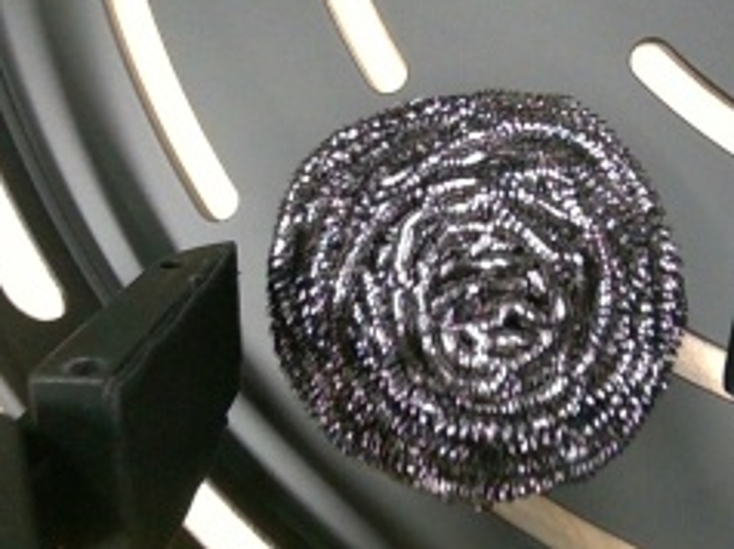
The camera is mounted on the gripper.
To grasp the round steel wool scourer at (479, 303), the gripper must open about 58 mm.
